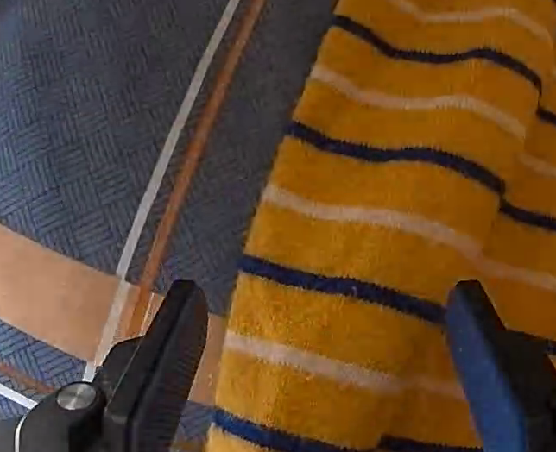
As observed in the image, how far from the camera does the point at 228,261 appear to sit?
15.6 centimetres

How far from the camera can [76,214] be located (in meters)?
0.15

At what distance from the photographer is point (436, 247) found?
0.14 metres

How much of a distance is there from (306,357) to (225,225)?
0.05m

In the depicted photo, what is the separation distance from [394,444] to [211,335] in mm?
62

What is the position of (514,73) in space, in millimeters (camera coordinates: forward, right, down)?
(150, 74, -47)

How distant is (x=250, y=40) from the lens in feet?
0.55

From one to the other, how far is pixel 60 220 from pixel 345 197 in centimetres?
8.5

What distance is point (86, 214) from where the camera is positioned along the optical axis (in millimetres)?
153

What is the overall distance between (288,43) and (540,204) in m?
0.10

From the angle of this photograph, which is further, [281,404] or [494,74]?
[494,74]

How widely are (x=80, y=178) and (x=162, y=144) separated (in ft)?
0.09

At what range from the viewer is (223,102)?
163mm

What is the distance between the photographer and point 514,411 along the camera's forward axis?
75mm

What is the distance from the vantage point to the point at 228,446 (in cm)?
12.8

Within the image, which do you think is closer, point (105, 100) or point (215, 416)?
point (215, 416)

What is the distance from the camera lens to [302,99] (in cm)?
15.9

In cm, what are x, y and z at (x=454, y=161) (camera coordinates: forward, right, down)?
(14.2, 4.9, -1.7)

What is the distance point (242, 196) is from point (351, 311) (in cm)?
5.1

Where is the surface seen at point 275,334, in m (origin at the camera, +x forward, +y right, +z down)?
(0.134, -0.001, 0.028)
